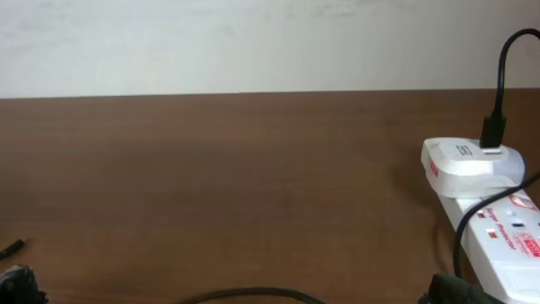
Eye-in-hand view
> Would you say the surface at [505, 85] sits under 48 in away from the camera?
yes
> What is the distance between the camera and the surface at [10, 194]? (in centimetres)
The camera is 41.2 cm from the surface at [10, 194].
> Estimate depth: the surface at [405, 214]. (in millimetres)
Close to 379 mm.
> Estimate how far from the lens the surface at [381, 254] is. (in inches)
Depth: 13.2 in.
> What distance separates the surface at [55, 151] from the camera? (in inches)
The surface at [55, 151] sits about 19.2 in away.
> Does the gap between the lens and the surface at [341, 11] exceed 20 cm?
yes
